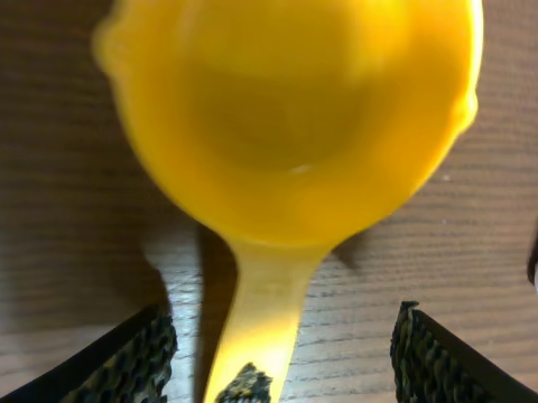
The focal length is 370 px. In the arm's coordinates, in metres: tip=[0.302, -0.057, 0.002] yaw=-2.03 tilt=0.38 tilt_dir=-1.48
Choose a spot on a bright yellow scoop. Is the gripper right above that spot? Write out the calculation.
Bright yellow scoop: pixel (297, 100)
Going straight down, the gripper lands at: (283, 330)
Gap right in the image ≈ 0.005 m
Gap up in the image ≈ 0.058 m
Image right, in the arm's axes = (cos(yaw), sin(yaw)) = (cos(-2.03), sin(-2.03)) = (-0.443, -0.896)
Image up, in the arm's axes = (-sin(yaw), cos(yaw)) = (0.896, -0.443)
Move = gap right × image right + gap up × image up = 0.005 × (-0.443, -0.896) + 0.058 × (0.896, -0.443) = (0.050, -0.030) m
Target = tip + move = (0.302, -0.057) + (0.050, -0.030) = (0.352, -0.087) m
Length of the move = √(0.050² + (-0.030)²) = 0.058 m
Lined up (within 0.02 m)? 0.058 ≥ 0.02, so no
